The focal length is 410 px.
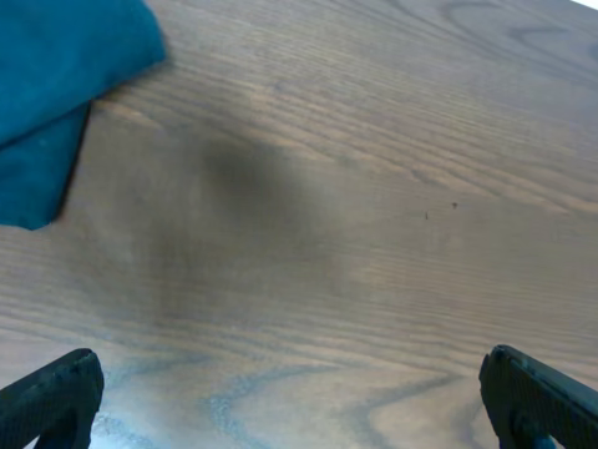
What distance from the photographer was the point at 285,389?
307 mm

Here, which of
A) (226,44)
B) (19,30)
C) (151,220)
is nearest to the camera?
(19,30)

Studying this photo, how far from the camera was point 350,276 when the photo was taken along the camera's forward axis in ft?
1.16

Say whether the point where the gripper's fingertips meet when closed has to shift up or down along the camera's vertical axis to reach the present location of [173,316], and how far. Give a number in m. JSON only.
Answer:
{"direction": "down", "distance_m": 0.034}

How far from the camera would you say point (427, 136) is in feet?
1.40

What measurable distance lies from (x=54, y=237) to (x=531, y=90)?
0.54 m

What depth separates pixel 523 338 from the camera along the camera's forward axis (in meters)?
0.39

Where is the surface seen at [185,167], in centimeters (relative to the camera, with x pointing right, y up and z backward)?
(-9.6, 4.7, -33.8)

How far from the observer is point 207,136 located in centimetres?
35.2

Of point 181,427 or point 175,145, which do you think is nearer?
point 181,427

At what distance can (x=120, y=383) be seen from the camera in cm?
27.6

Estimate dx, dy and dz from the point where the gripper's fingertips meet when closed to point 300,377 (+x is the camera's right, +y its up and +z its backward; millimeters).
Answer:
(4, -84, -218)

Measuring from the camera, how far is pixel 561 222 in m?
0.45

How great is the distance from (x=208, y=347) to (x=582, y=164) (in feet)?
1.57

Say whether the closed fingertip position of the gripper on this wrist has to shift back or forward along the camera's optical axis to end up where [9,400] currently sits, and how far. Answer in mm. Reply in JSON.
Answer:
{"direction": "back", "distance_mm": 29}

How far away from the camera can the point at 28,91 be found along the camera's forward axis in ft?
0.82

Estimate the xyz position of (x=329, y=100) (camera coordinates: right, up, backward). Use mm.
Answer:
(30, 123, -403)

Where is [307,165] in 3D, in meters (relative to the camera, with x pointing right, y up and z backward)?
(0.007, 0.054, -0.373)

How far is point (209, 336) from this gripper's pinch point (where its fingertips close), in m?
0.22

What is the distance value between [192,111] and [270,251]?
0.14 m

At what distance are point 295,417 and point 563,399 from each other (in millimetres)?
265

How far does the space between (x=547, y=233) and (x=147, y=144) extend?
41.3 cm

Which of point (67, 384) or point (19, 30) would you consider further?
point (19, 30)

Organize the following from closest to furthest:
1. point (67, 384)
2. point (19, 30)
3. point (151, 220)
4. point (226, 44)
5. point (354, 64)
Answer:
1. point (67, 384)
2. point (19, 30)
3. point (151, 220)
4. point (226, 44)
5. point (354, 64)

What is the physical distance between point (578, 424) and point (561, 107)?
0.55 metres

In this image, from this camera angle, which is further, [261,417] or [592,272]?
[592,272]

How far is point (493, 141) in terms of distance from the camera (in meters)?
0.45
